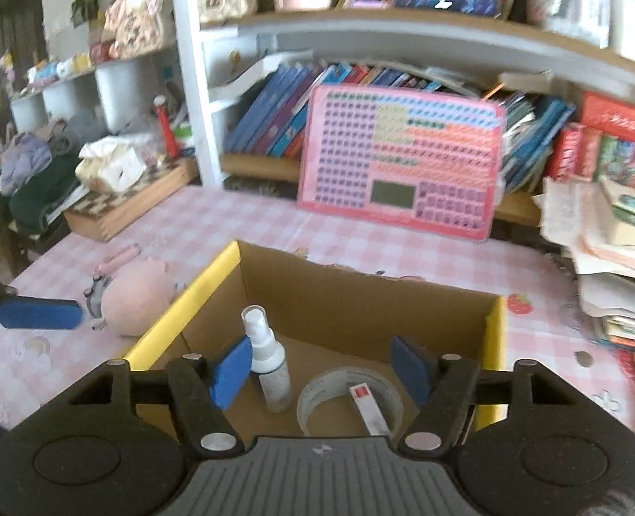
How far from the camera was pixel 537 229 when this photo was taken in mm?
511

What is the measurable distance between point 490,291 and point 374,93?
345 millimetres

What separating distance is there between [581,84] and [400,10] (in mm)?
395

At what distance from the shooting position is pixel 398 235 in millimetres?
518

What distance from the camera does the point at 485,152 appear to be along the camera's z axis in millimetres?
462

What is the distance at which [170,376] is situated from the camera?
0.084 metres

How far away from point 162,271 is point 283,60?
0.463 meters

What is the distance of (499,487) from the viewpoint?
40 millimetres

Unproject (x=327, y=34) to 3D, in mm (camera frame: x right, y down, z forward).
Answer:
(22, -494, 654)

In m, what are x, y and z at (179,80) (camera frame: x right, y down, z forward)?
(-0.419, -0.537, 0.893)

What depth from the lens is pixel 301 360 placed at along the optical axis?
1.130ft

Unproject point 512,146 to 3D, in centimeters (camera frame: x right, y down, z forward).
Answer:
(32.2, -18.5, 49.0)

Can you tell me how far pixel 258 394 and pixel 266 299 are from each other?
94 millimetres

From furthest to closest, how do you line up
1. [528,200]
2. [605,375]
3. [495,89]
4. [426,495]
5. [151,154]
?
[151,154]
[528,200]
[495,89]
[605,375]
[426,495]

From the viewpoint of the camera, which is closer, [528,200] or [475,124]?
[475,124]

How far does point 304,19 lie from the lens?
445mm

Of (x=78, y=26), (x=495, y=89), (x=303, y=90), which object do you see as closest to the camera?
(x=495, y=89)

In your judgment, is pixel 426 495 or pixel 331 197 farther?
pixel 331 197

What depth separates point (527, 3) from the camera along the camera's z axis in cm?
34.1

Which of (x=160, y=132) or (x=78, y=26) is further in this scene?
(x=78, y=26)

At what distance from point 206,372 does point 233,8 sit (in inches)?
23.29

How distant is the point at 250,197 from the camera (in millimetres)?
635

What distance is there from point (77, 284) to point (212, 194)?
0.314 metres
